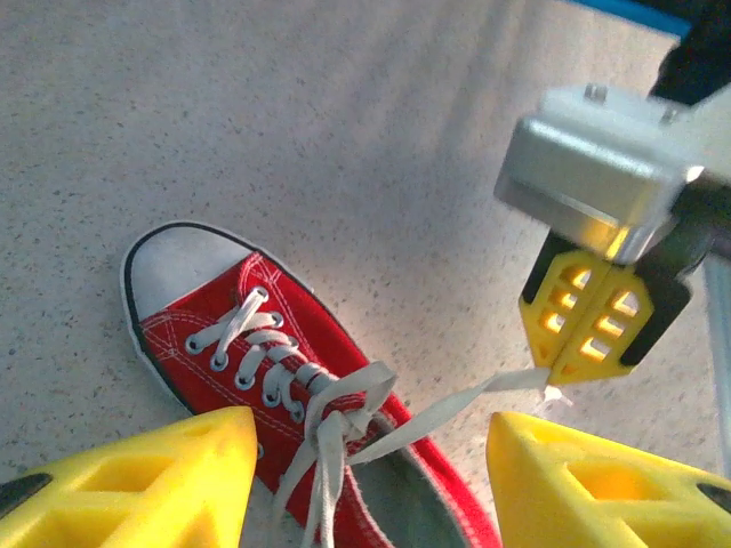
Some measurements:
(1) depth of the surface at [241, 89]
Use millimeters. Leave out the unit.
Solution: 368
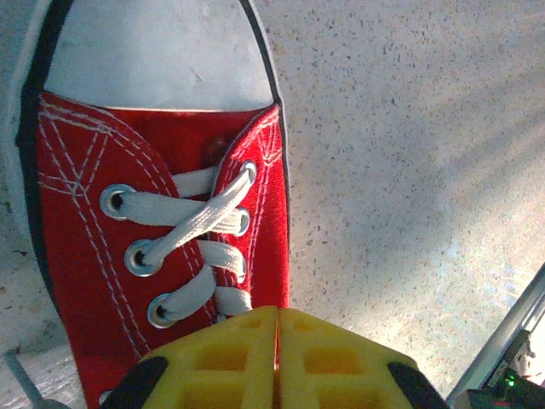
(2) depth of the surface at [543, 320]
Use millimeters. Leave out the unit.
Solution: 509
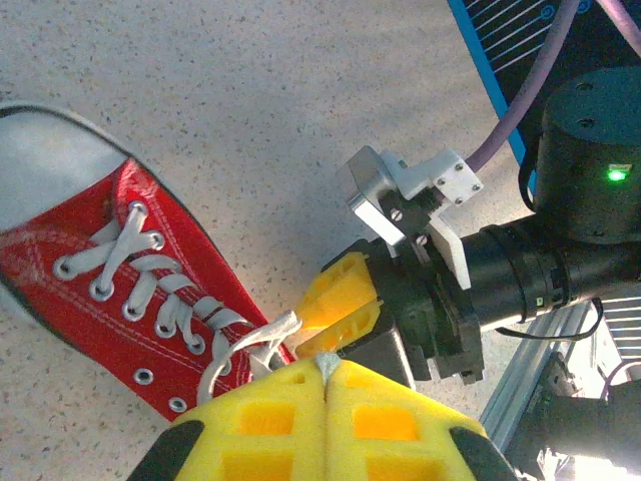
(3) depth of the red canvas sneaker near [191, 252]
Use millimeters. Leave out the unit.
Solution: 198
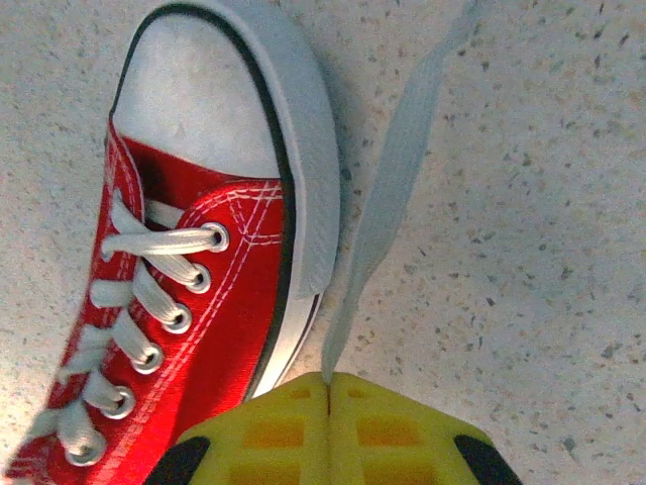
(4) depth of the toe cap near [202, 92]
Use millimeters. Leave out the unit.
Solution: 112
